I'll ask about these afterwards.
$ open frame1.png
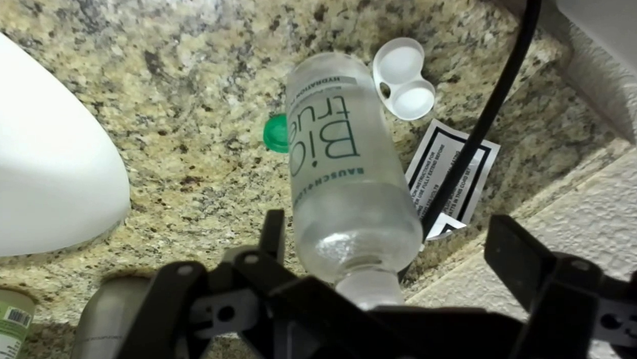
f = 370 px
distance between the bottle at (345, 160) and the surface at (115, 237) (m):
0.302
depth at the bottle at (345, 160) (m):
0.175
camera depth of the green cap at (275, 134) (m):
0.283
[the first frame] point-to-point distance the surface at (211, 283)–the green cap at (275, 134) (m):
0.184
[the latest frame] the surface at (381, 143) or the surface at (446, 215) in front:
surface at (381, 143)
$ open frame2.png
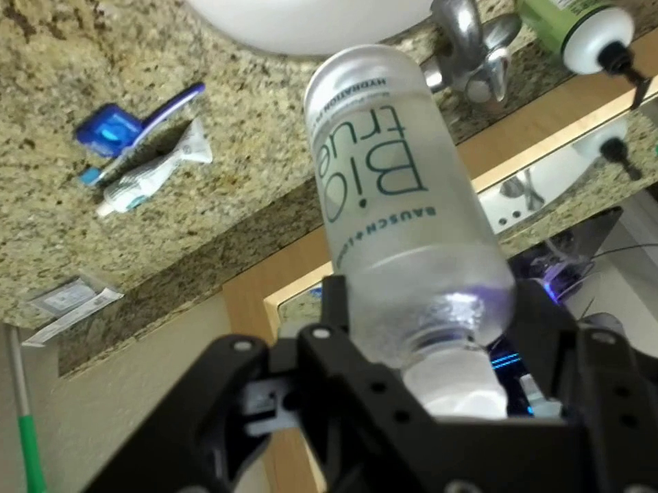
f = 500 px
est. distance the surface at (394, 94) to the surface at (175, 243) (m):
0.599
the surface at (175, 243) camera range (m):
0.735
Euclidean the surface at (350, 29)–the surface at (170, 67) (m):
0.193
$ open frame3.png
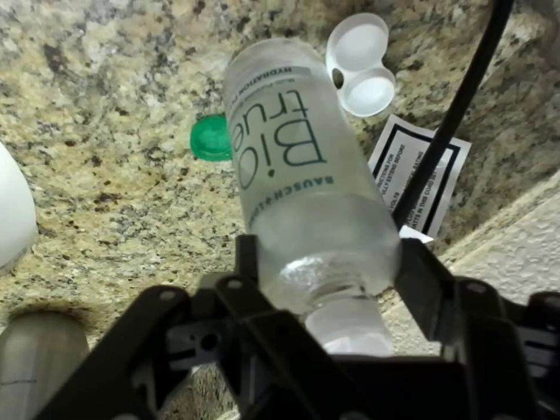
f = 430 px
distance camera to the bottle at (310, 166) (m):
0.167
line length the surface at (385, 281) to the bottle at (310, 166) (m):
0.051
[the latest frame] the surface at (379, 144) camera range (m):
0.266
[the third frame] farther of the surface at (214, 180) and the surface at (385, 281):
surface at (214, 180)
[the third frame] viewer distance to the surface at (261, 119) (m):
0.188
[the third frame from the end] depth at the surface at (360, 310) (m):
0.086
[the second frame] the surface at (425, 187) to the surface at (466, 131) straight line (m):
0.455
